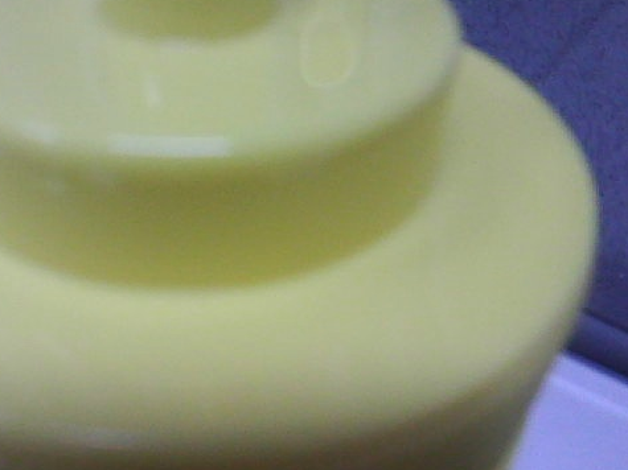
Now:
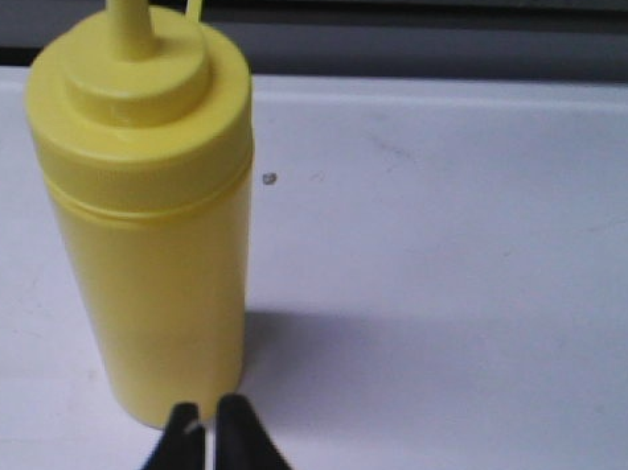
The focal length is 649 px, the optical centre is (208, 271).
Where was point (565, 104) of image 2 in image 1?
out of view
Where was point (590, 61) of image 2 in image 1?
out of view
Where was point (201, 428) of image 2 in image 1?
on the gripper
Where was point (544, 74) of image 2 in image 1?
[624, 365]
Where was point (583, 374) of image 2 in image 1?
out of view
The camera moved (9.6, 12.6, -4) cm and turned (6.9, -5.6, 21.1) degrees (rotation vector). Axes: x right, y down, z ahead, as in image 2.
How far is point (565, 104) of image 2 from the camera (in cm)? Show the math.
Same point in image 1: out of view, so can't triangulate
Depth ≈ 40.2 cm
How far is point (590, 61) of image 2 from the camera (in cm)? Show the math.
Same point in image 1: out of view, so can't triangulate
Depth ≈ 40.7 cm
